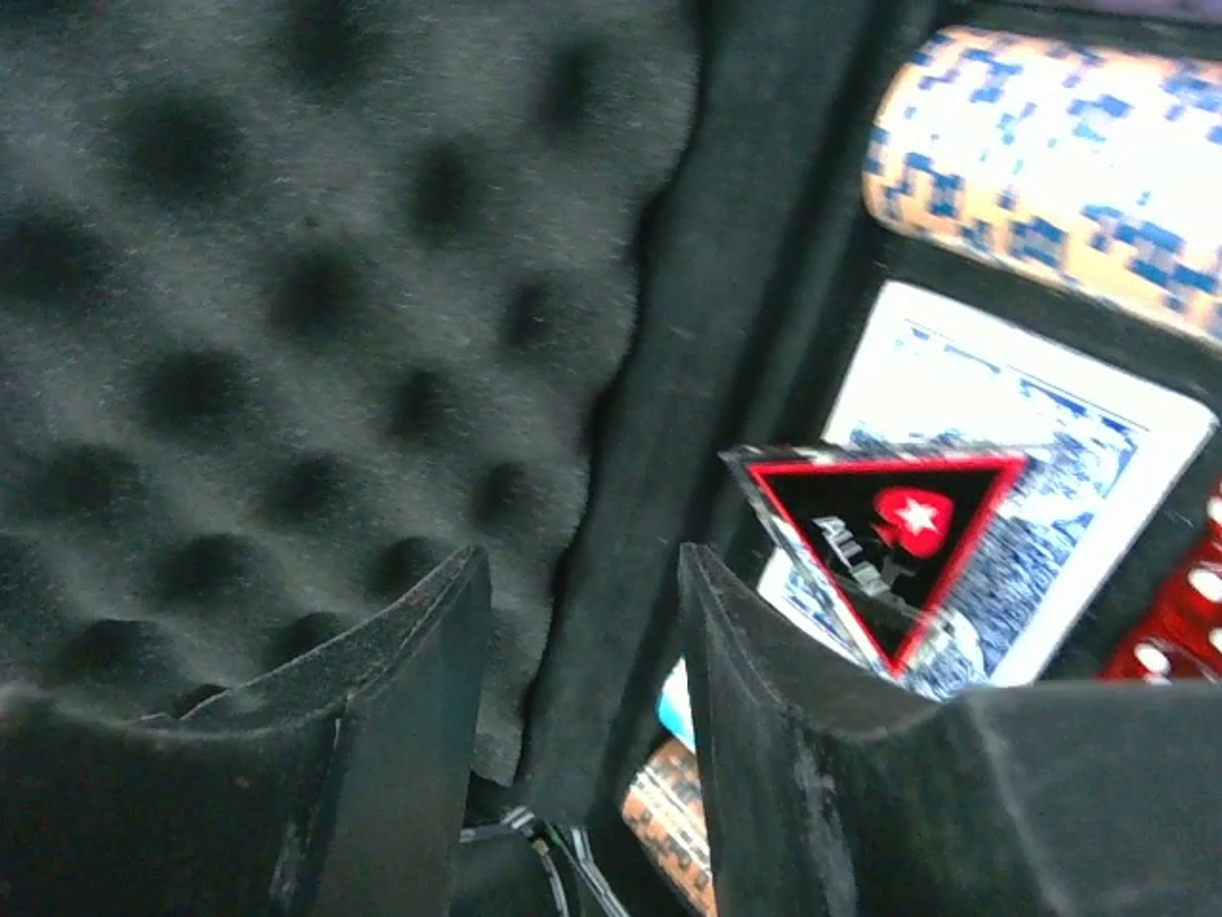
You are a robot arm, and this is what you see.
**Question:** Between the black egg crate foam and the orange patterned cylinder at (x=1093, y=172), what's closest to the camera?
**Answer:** orange patterned cylinder

